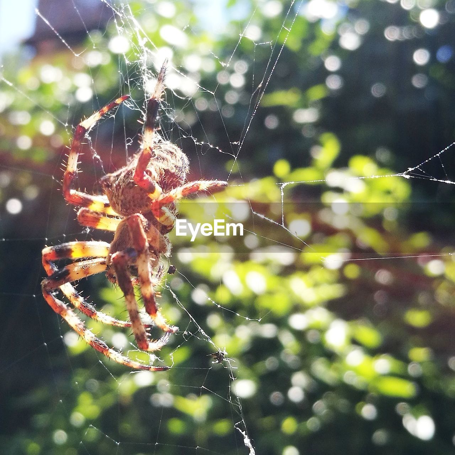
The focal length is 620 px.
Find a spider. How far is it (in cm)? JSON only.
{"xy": [132, 229], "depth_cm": 6.5}
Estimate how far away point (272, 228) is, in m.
0.078
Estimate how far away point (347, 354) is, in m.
0.067
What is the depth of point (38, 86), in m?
0.092
